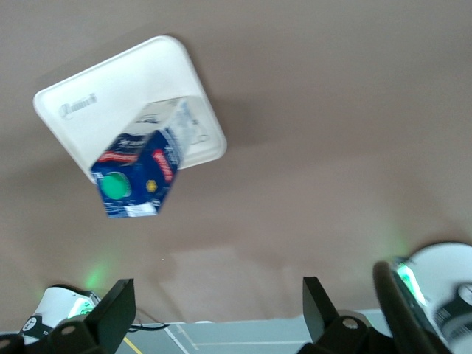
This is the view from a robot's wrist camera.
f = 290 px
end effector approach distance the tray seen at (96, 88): 33.4 centimeters
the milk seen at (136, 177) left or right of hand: left
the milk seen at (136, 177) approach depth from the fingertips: 16.9 centimeters
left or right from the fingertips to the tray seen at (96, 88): left
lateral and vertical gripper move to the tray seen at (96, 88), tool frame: 22.1 centimeters left and 17.2 centimeters up
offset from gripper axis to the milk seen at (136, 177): 10.3 centimeters left and 4.2 centimeters up
